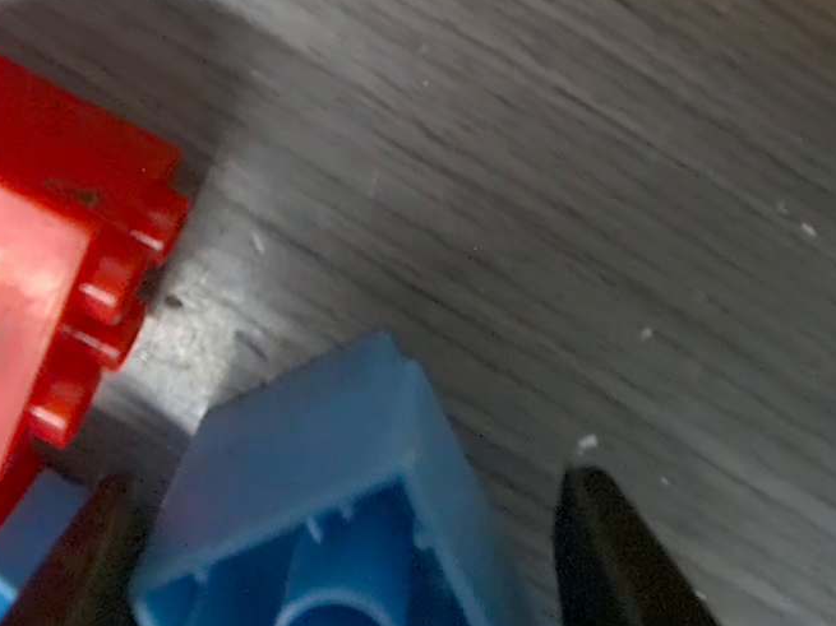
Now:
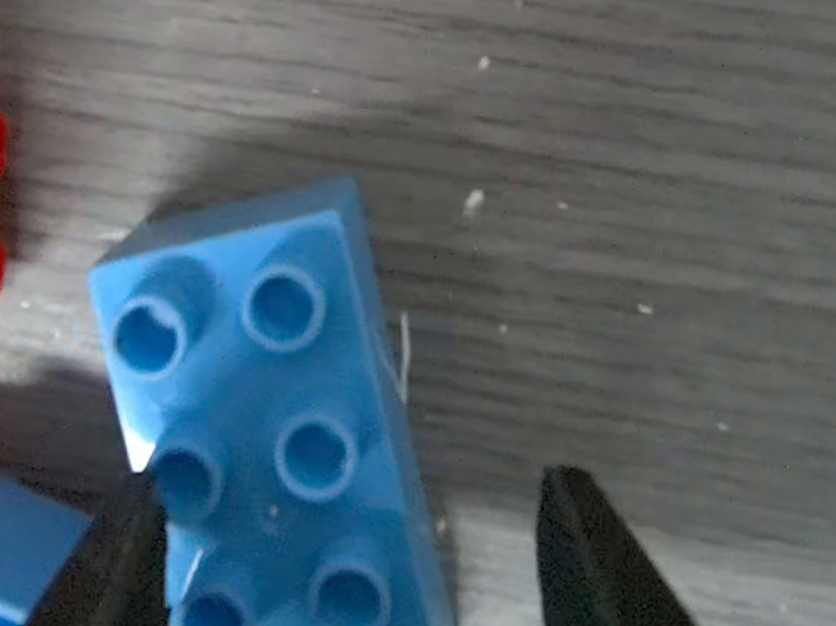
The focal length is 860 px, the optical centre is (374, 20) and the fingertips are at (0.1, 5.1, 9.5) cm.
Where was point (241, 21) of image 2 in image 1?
[440, 201]
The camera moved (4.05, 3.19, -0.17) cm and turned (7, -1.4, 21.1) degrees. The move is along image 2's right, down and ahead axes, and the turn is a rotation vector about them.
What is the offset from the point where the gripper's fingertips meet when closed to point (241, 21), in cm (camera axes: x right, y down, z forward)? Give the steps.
Same point in image 1: (440, 201)
Lens distortion: small
Corrected for the turn = (440, 201) rotated by (-7, 1.4, -21.1) degrees = (546, 271)
Parallax in x = 546 - 241 = 305 px
Pixels from centre = 546 - 374 = 172 px
Depth = (focal length * move right - pixels from centre * move ahead) / parallax = (860 * 4.05 - 172 * (-0.17)) / 305 = (3483 - (-29.24)) / 305 = 3512.24 / 305 = 11.5 cm
Right of the camera = (x - centre x) * depth / focal length = (241 - 374) * 11.5 / 860 = -1.8 cm
Down from the camera = (y - centre y) * depth / focal length = (21 - 20) * 11.5 / 860 = 0.0 cm
From the fingertips = (right, down, depth) - fingertips = (-1.8, 0.0, 11.5) - (0.1, 5.1, 9.5) = (-1.9, -5.1, 2.0) cm
Between the fingers? no
